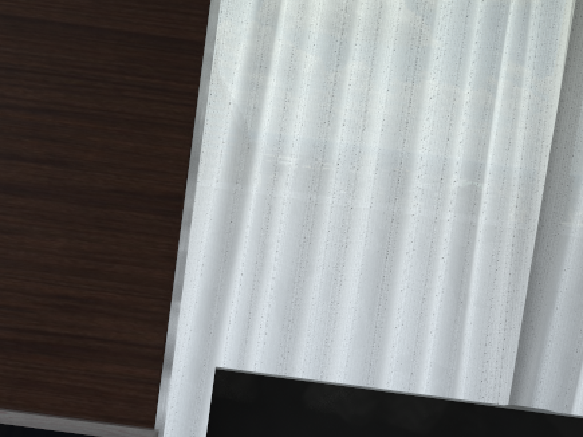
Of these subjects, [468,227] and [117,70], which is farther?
[468,227]

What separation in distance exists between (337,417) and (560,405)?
1548mm

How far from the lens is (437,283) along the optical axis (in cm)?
367

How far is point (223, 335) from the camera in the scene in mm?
3648

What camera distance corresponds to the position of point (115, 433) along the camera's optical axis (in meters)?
2.10

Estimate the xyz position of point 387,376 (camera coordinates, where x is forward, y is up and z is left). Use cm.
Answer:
(371, -49, -30)

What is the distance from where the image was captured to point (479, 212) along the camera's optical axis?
3612mm

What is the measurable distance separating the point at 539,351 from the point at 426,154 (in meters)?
0.70

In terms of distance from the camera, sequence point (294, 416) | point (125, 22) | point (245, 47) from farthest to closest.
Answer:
point (245, 47), point (294, 416), point (125, 22)

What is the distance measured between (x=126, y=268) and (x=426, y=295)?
5.62 ft

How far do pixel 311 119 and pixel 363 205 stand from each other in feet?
1.02

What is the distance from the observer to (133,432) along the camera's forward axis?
2.10 metres

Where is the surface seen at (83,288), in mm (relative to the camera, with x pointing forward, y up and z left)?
(2077, -124, 368)

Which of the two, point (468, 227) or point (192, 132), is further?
point (468, 227)

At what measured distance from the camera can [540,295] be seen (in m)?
3.62

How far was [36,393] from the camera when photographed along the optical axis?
2.10 m

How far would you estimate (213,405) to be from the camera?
7.44ft

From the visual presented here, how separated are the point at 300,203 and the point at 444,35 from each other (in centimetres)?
66

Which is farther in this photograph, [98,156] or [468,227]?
[468,227]

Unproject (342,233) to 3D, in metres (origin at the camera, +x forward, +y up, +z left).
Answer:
(3.60, -0.05, -0.15)

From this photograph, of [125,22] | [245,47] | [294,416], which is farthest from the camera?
[245,47]

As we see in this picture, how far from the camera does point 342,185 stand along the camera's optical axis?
360 centimetres

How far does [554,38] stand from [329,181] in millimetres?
787
